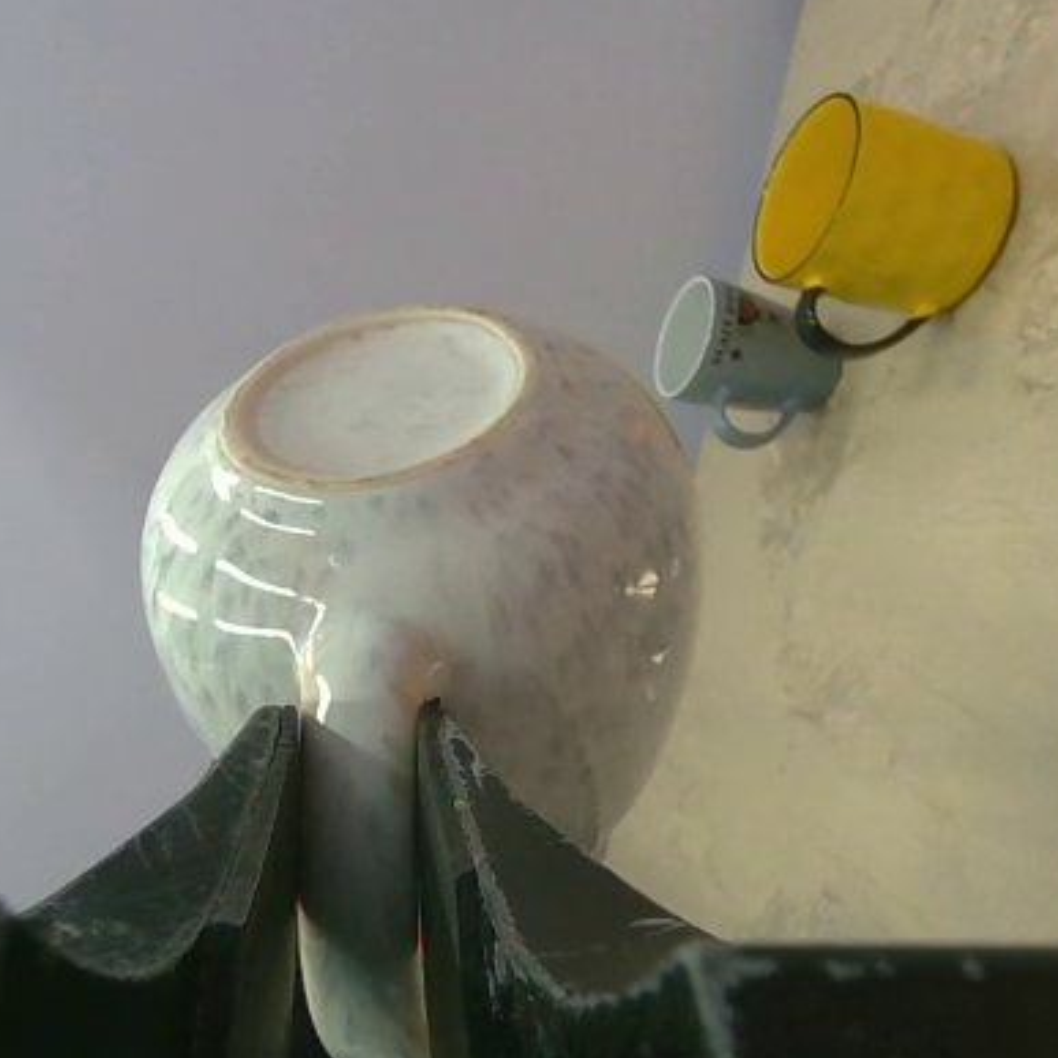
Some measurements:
At full length, the teal mug at (728, 354) measures close to 10 cm.
From the teal mug at (728, 354) to the handle at (370, 671) it is 50 cm.
The real-world width of the teal mug at (728, 354) is close to 6 cm.
Checking the handle at (370, 671) against the teal mug at (728, 354), the farther from the camera turns out to be the teal mug.
